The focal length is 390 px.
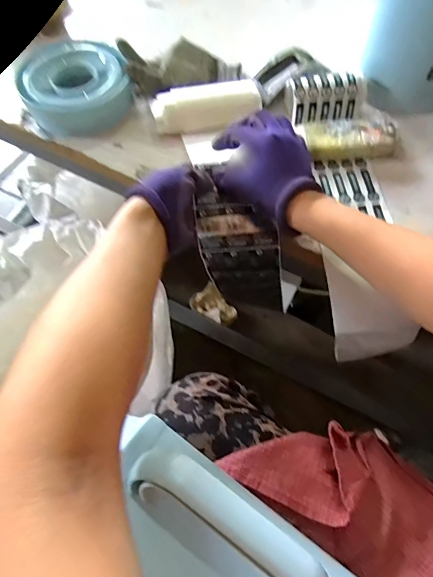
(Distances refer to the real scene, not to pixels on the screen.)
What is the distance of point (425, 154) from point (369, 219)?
242 mm

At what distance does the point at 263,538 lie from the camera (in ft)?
0.805

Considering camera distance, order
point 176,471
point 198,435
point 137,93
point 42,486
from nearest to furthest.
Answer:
point 42,486, point 176,471, point 198,435, point 137,93

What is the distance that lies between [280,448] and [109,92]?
511 mm

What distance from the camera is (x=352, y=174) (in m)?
0.519

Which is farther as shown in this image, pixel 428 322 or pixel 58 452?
pixel 428 322

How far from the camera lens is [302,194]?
40.2 cm

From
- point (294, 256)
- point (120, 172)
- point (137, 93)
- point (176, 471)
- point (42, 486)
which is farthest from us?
point (137, 93)

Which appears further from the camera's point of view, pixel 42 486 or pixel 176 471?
pixel 176 471

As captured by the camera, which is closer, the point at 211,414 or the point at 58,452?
the point at 58,452

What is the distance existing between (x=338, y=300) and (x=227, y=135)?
23.5cm

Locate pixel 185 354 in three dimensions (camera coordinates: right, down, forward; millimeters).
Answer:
(-71, 153, 901)

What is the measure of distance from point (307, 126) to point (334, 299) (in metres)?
0.240

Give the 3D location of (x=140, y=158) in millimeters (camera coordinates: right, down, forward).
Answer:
(-105, -178, 535)

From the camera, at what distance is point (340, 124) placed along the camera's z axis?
526 mm

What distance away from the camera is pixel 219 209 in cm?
47.9

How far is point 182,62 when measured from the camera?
56.5 cm

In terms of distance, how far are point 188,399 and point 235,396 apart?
0.201ft

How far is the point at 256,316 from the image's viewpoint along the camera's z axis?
0.975 meters

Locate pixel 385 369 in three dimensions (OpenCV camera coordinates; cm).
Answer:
(38.8, 18.6, 89.3)

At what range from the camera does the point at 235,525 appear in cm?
24.3

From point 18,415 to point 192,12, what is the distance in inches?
30.80

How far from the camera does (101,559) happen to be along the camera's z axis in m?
0.148
